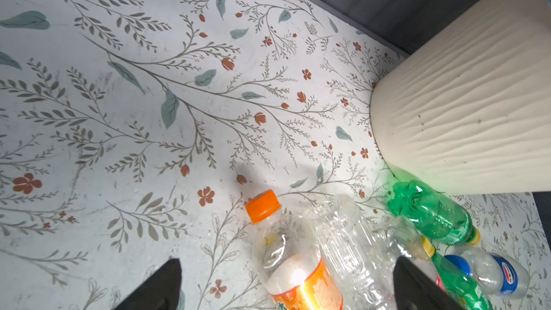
Is it accurate to tell a viewer of this photo that the orange-label bottle seen at (x=311, y=304) sits on the right side of the green bottle seen at (x=439, y=217)?
[A] no
[B] yes
=> A
In image coordinates where x increases rightward, what sign, positive or negative, does the horizontal displacement from the orange-label bottle seen at (x=311, y=304) to the green bottle seen at (x=439, y=217) have?
[A] positive
[B] negative
=> A
